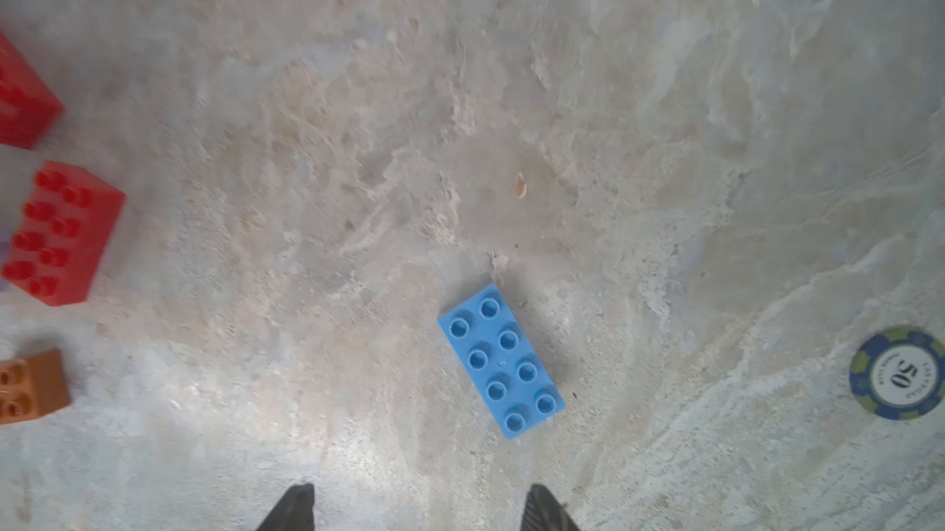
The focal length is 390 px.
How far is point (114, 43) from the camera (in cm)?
21.3
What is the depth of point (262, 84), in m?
0.206
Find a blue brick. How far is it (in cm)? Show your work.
Pixel: (480, 326)
Edges: (465, 301), (537, 423)
Size in the image = sqrt((537 - 465)^2 + (423 - 301)^2) = 142 px
True size: about 6.4 cm
Distance = focal length * true size / size in the image = 390 * 6.4 / 142 = 17.6 cm
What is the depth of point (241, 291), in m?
0.216
